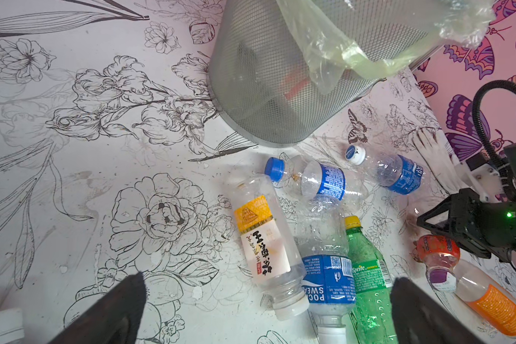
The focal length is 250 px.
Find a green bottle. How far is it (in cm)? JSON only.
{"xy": [372, 322], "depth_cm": 30.7}
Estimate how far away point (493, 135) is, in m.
0.67
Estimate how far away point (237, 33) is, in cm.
29.8
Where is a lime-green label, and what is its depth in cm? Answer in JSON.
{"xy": [372, 278], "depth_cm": 32.0}
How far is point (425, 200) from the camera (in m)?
0.54
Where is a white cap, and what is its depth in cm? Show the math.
Pixel: (332, 334)
Opposite edges: (317, 338), (346, 338)
Apparent size = 346 − 317 = 29 px
Real size ≈ 3.1 cm
Depth = focal length × real size / apparent size = 250 × 3.1 / 29 = 26.7 cm
